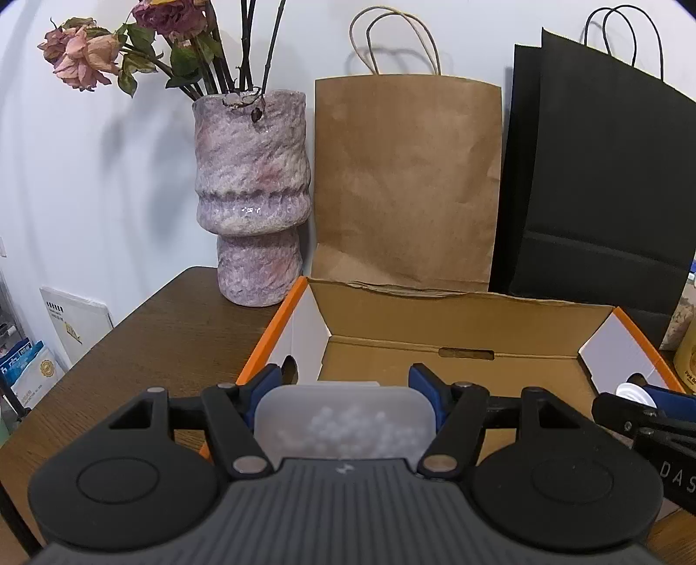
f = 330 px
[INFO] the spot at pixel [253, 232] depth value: 31.9cm
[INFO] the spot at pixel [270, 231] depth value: 32.6cm
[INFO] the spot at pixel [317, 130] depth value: 34.0cm
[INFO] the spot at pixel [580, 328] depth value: 27.6cm
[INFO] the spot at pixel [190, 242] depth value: 49.8cm
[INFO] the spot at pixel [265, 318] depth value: 36.2cm
